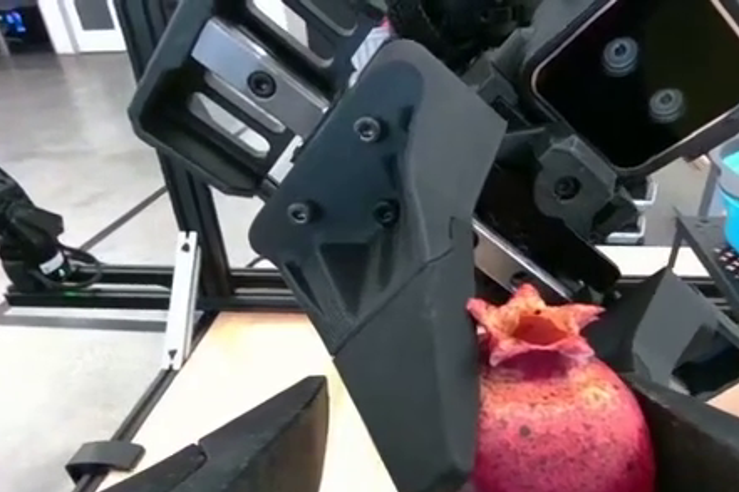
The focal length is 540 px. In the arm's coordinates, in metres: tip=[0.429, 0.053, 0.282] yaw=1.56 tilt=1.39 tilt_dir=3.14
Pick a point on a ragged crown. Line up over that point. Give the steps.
Ragged crown: pixel (535, 323)
Spot straight below the gripper: (468, 394)
Offset right in the image: about 0.009 m
Offset up in the image: about -0.012 m, after correcting for the viewing angle (in raw pixels, the point is above the landing spot)
Image right, in the arm's axes = (cos(yaw), sin(yaw)) = (cos(1.56), sin(1.56)) = (0.011, 1.000)
Image up, in the arm's axes = (-sin(yaw), cos(yaw)) = (-1.000, 0.011)
Move = offset right * image right + offset up * image up = 0.009 * (0.011, 1.000) + (-0.012) * (-1.000, 0.011) = (0.012, 0.009) m
Goal = tip + move = (0.429, 0.053) + (0.012, 0.009) = (0.441, 0.062) m
Distance to move = sqrt(0.012^2 + 0.009^2) = 0.015 m
Lined up before moving (within 0.02 m)? 0.015 < 0.02, so yes
